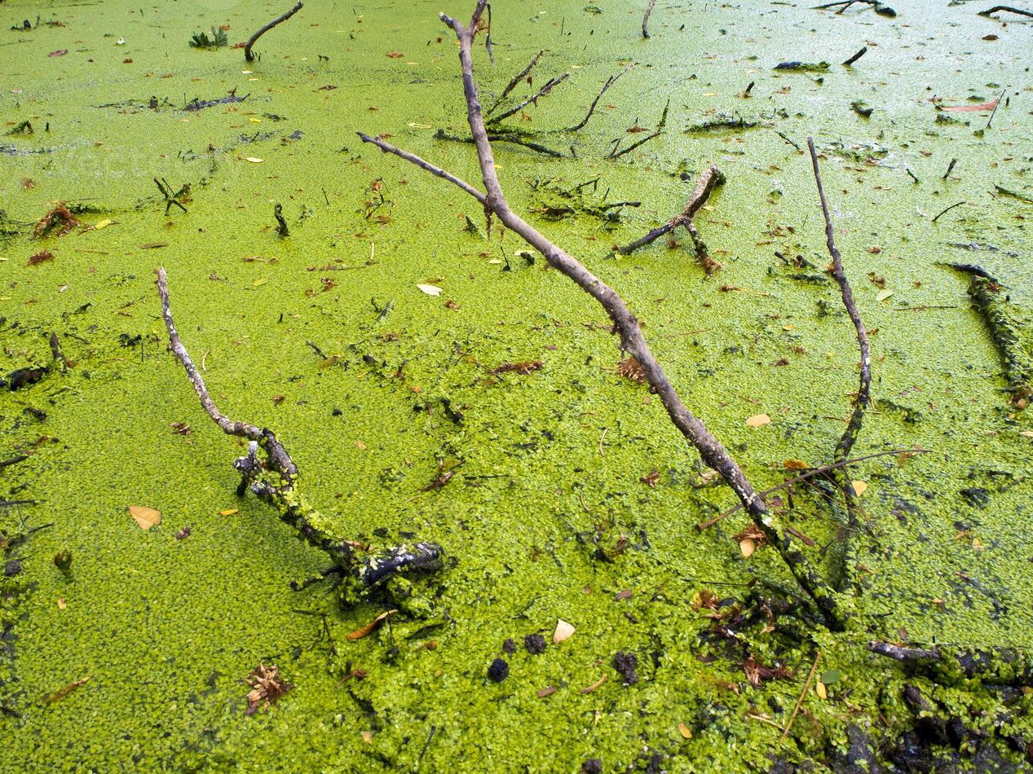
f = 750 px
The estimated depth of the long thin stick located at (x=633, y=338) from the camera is ninety-four centimetres.
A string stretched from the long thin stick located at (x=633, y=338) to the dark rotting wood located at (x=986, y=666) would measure fifty-eight centimetres.
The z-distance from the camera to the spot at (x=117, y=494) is one hundred seventeen centimetres.
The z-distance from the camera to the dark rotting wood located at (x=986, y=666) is ninety-one centimetres.
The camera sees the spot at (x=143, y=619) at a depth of one hundred centimetres.
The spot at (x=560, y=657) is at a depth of ninety-five centimetres.
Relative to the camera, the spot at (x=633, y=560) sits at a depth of one hundred six centimetres.
